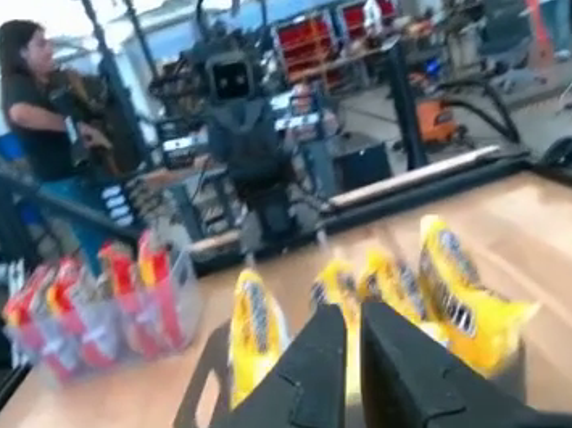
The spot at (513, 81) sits 4.05 metres from the camera.
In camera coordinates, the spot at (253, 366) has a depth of 0.27 metres.
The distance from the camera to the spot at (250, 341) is 0.29 metres.
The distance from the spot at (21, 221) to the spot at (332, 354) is 0.72 metres.
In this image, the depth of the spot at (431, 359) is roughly 0.08 metres.
